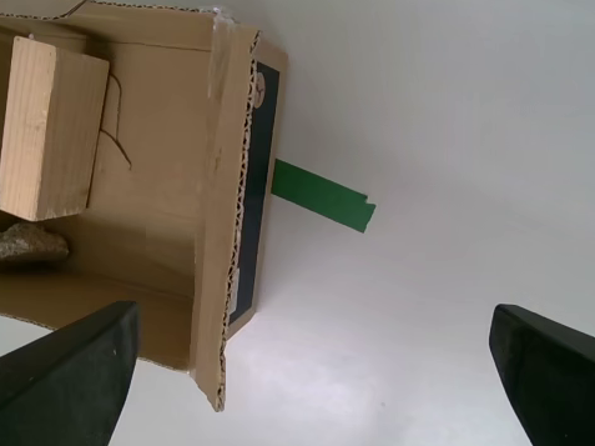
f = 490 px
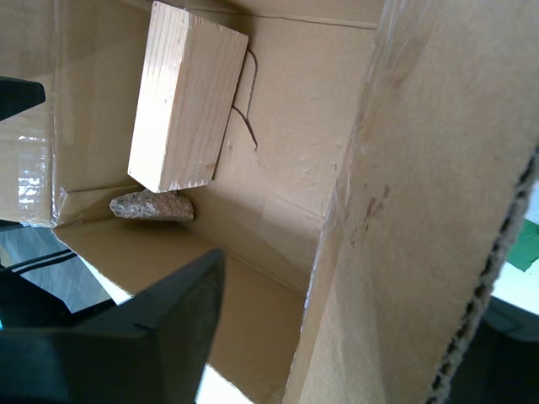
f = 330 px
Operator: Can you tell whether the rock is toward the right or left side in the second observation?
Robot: left
